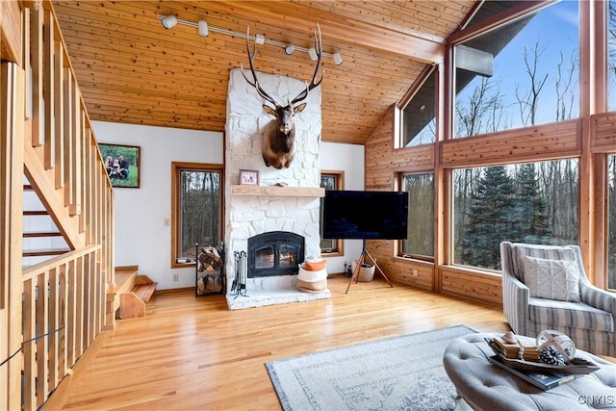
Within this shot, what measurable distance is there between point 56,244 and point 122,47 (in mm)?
2807

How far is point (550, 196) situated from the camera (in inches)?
143

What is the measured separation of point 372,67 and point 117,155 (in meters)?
4.17

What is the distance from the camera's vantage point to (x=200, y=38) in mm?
3676

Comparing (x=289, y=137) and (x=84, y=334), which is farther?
(x=289, y=137)

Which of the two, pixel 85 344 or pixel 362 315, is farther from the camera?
pixel 362 315

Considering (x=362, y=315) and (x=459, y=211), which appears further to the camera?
(x=459, y=211)

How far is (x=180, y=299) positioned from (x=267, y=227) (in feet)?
5.27

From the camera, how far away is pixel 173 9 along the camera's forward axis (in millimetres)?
3340

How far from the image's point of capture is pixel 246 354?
260 cm

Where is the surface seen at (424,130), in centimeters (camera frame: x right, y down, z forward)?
(205, -132, 507)

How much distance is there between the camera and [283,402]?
1938mm

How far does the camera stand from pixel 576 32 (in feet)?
11.3

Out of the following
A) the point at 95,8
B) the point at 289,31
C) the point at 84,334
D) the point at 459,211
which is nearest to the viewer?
the point at 84,334

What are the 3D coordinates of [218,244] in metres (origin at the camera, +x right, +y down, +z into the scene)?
(-1.52, 0.66, 4.92)

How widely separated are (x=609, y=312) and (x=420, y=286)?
2.51m

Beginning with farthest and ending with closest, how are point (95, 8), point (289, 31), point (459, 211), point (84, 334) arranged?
point (459, 211) → point (289, 31) → point (95, 8) → point (84, 334)

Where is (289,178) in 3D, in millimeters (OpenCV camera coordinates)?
(-285, -409, 4383)

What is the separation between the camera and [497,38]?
14.0 ft

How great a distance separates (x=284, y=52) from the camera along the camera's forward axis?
13.5ft

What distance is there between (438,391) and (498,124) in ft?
12.0

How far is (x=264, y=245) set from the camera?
4.29m

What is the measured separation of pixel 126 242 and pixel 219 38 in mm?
3229
